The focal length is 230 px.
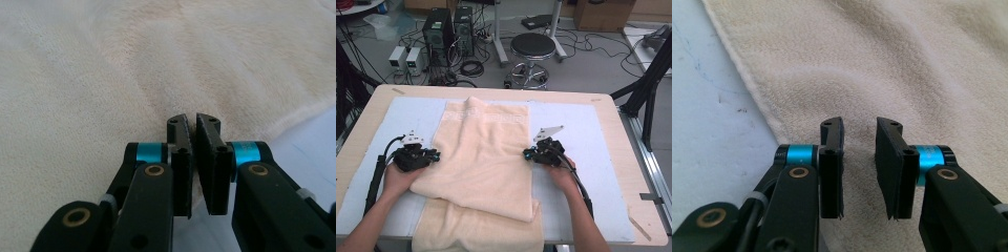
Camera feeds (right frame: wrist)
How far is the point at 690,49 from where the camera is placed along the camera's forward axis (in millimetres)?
144

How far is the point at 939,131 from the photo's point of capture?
0.13 meters

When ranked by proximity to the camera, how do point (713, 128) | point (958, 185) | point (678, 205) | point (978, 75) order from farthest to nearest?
point (978, 75) → point (713, 128) → point (678, 205) → point (958, 185)

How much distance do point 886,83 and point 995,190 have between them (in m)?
0.08

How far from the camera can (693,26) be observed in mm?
153

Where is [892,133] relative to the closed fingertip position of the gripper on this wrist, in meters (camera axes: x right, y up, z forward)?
(0.012, 0.005, -0.024)

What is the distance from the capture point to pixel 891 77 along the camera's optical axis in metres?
0.15

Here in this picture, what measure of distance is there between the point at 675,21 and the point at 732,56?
5.2 cm

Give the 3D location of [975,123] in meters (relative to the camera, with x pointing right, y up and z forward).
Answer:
(0.083, 0.002, 0.141)

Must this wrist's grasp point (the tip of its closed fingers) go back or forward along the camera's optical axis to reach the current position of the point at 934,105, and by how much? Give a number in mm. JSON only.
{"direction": "forward", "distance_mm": 25}

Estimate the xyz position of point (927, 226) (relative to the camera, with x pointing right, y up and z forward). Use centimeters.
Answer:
(2.8, -3.2, 7.3)

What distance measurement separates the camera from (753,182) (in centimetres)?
10.6

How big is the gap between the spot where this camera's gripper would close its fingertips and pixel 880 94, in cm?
3.7

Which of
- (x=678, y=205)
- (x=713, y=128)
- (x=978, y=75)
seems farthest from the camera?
(x=978, y=75)

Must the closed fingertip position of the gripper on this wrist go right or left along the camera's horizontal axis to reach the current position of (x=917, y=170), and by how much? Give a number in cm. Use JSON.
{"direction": "right", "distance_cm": 1.8}

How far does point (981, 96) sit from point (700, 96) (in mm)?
178

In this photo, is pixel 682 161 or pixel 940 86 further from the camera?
pixel 940 86

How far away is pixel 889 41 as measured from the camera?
16.1cm

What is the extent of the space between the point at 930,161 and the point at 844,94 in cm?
6.1

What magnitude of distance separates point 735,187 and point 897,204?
75 millimetres

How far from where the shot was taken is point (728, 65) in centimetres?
14.3

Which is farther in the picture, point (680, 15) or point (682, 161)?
point (680, 15)

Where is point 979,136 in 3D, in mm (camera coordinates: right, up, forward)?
(84, -6, 137)

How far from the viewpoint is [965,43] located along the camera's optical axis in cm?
17.7

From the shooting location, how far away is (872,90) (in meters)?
0.13

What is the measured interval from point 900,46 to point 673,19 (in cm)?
15.8

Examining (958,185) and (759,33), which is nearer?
(958,185)
